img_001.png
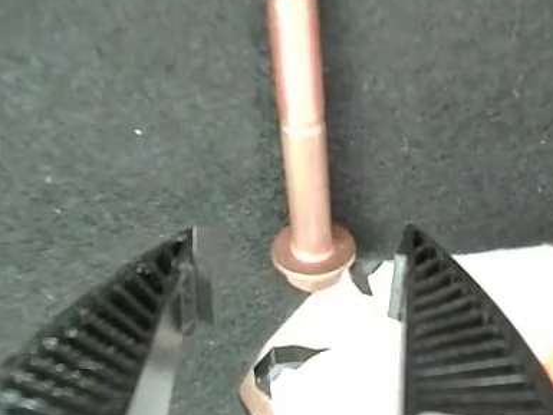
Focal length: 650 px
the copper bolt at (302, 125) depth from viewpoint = 141 millimeters
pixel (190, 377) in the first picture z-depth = 206 millimeters
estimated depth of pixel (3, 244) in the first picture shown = 159 millimeters
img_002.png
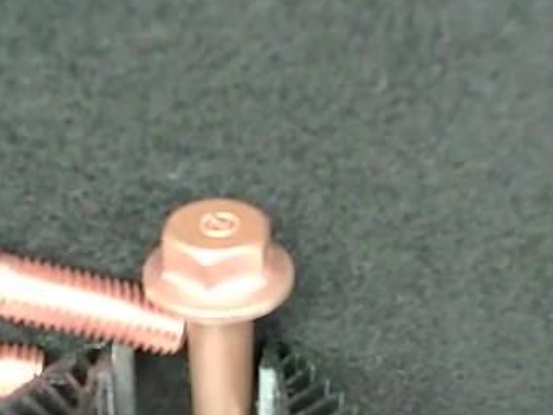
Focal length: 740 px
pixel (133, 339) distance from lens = 120 millimeters
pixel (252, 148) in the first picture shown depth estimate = 152 millimeters
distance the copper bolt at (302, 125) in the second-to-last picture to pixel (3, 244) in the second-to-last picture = 79 millimeters
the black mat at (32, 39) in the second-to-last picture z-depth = 125 millimeters
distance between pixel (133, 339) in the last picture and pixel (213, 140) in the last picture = 36 millimeters
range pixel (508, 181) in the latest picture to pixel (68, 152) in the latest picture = 69 millimeters
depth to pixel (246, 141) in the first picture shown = 150 millimeters
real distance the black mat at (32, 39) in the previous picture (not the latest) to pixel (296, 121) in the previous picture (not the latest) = 57 millimeters
